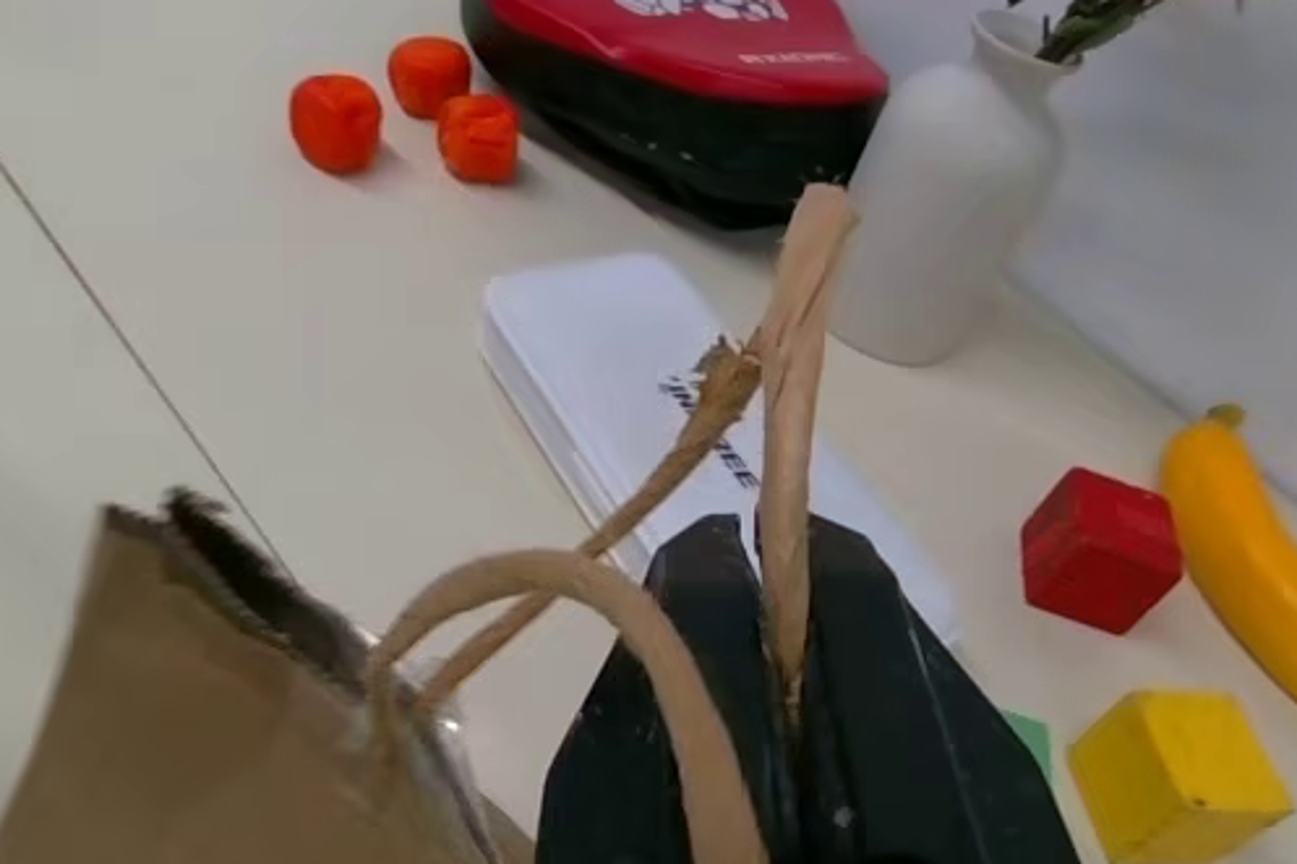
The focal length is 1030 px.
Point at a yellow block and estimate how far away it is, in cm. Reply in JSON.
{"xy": [1175, 779], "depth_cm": 30.6}
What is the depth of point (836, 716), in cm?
6.3
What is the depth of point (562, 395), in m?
0.369
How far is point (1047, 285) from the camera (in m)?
0.570
